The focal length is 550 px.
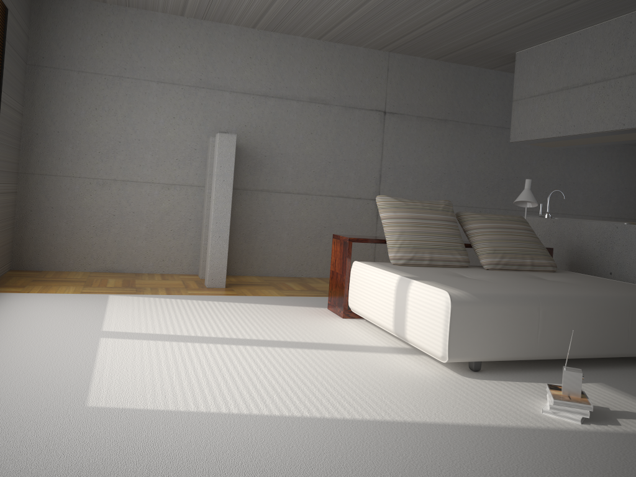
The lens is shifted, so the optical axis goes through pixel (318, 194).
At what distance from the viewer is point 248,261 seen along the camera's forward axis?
7.00 metres

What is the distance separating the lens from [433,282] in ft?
12.3

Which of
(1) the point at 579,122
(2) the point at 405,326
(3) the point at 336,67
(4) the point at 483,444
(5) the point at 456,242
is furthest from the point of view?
(3) the point at 336,67

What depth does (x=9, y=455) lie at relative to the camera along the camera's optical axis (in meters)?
2.03

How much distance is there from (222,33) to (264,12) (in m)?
0.77

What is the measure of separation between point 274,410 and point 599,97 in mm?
4986

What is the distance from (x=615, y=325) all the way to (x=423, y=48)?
4586 millimetres

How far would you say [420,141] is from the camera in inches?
306

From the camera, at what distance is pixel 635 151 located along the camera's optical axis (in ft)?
29.7

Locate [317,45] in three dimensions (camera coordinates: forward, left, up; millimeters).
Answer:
(7256, 12, 1976)

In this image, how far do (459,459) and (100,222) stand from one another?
5.27 m

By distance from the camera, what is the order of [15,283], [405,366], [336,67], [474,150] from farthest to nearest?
1. [474,150]
2. [336,67]
3. [15,283]
4. [405,366]

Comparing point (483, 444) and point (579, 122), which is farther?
point (579, 122)

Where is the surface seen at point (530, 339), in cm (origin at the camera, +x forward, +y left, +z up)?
(355, -137, -94)

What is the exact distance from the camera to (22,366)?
301cm

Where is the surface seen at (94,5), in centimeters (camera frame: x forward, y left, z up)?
(638, 260, 219)

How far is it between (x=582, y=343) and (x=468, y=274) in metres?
1.01

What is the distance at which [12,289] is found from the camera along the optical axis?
509 cm

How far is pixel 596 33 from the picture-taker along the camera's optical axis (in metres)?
5.95

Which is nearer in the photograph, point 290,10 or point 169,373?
point 169,373

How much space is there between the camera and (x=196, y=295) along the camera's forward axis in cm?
544

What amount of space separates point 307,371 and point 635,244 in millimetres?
3774

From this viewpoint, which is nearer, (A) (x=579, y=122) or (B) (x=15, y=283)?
(B) (x=15, y=283)
